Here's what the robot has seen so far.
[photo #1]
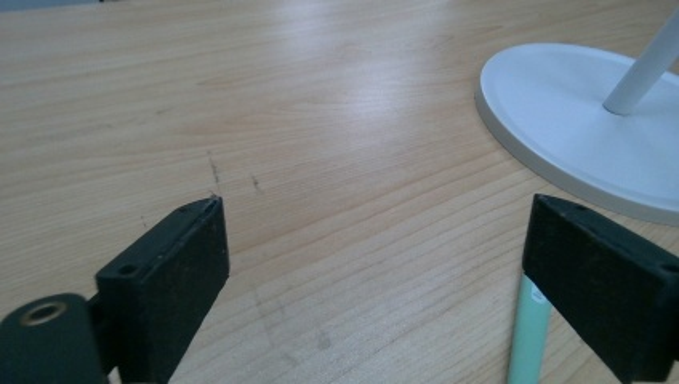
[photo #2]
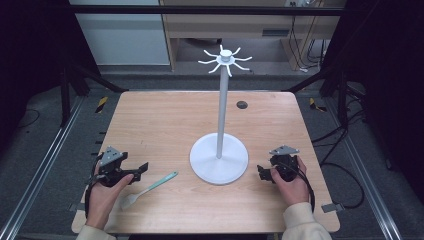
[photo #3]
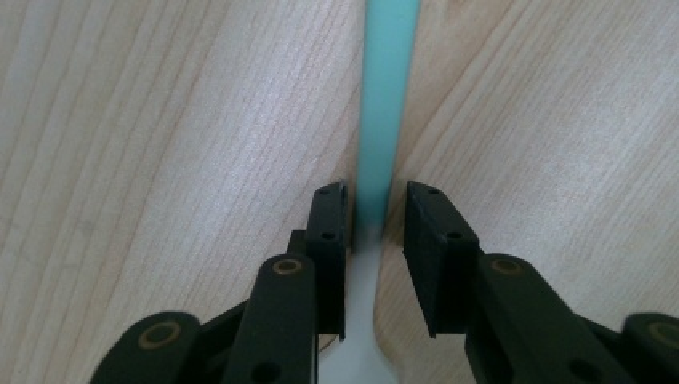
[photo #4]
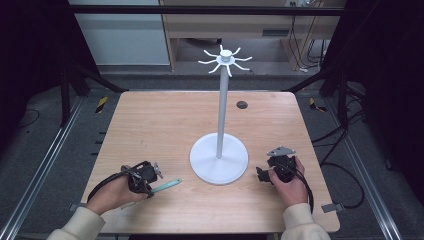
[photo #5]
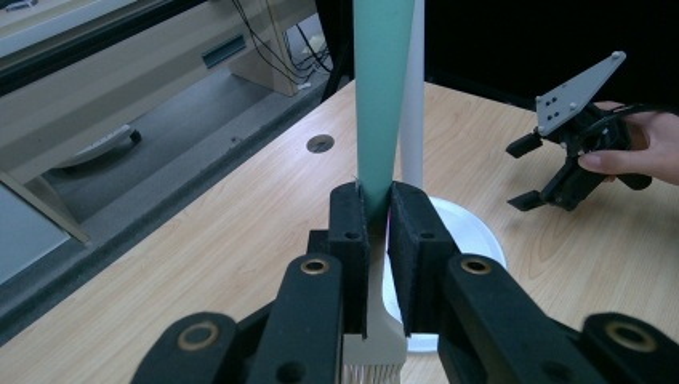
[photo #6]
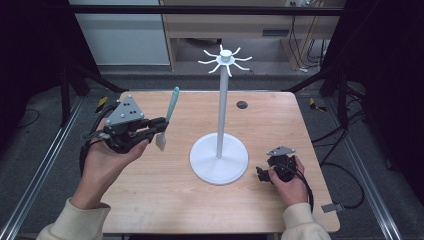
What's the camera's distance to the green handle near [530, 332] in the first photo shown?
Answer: Depth: 6.1 inches.
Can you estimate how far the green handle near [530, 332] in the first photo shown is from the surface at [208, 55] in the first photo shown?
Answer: Looks like 12.0 inches.
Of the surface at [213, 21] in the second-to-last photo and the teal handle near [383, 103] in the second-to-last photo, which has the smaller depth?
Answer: The teal handle near [383, 103] in the second-to-last photo is the nearer one.
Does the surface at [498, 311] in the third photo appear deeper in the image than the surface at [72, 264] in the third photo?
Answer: No.
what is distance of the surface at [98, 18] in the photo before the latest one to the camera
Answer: Somewhere near 43.1 inches.
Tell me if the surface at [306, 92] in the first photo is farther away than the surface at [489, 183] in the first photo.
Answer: Yes.
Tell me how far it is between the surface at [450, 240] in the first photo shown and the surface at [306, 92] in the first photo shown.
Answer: The distance is about 6.3 inches.
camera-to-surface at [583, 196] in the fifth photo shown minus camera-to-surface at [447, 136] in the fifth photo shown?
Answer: Estimated -8.1 inches.
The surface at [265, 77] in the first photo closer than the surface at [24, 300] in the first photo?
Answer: No.
